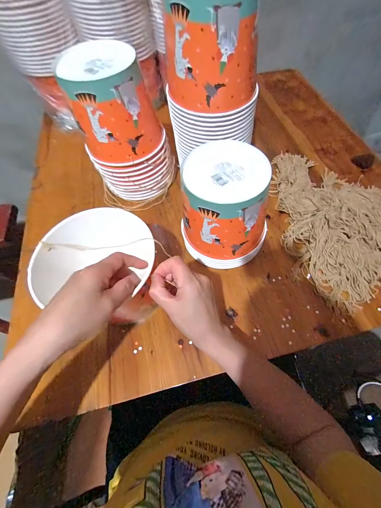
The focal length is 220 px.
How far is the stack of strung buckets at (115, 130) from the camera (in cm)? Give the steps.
Opposite edges: (86, 41), (146, 201)
Actual span: about 33.9 cm
Span in pixels = sqrt((146 - 86)^2 + (201 - 41)^2) = 171 px
Depth = focal length * actual span / span in pixels = 220 * 33.9 / 171 = 43.6 cm
